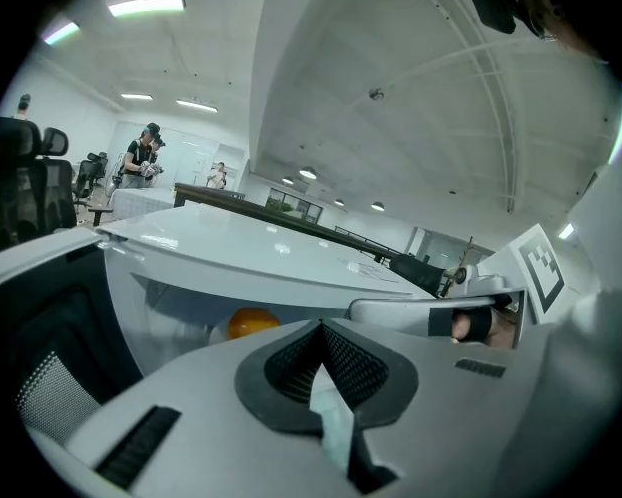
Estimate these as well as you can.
Seen from the camera, which is farther off, the point at (276, 359) or the point at (430, 159)? Answer in a sentence. Between the point at (430, 159) and the point at (276, 359), the one that lies farther from the camera is the point at (430, 159).
Give me the depth of the point at (303, 276). (in millimeters) Answer in a sentence. From the lens, the point at (303, 276) is about 128 mm away.
What margin of depth does the point at (218, 228) have over the point at (314, 274) (millimeters)? Answer in a sentence. The depth of the point at (218, 228) exceeds that of the point at (314, 274) by 30 mm.
What is the range offset of the point at (424, 159) behind the point at (290, 263) (millimeters)? Answer in a sentence. The depth of the point at (424, 159) exceeds that of the point at (290, 263) by 2393 mm.
Say how far the point at (303, 276) is from the point at (276, 359). (in millimeters) Answer in a sentence. The Euclidean distance from the point at (303, 276) to the point at (276, 359) measures 71 mm.
